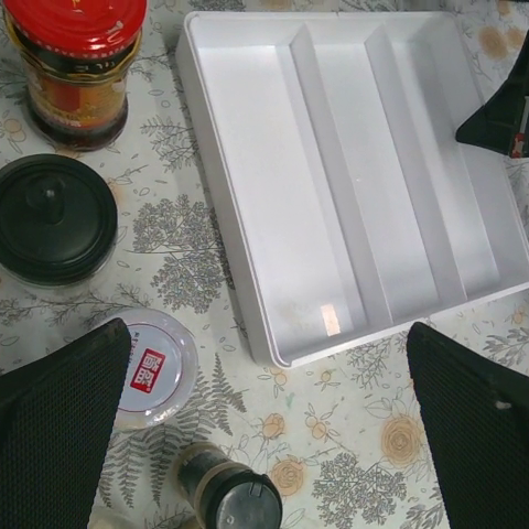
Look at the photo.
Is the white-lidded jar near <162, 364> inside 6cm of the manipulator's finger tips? No
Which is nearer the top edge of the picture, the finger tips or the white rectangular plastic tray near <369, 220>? The white rectangular plastic tray near <369, 220> is closer to the top edge than the finger tips.
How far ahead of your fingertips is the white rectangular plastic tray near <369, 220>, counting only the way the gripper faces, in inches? The white rectangular plastic tray near <369, 220> is 8.7in ahead.
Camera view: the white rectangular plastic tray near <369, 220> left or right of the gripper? Confirmed: right.
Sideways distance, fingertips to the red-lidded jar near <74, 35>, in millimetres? Approximately 92mm to the left.
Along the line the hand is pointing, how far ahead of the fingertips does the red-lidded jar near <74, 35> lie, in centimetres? 14.1cm more.
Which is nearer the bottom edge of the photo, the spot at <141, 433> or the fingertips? The spot at <141, 433> is closer to the bottom edge than the fingertips.
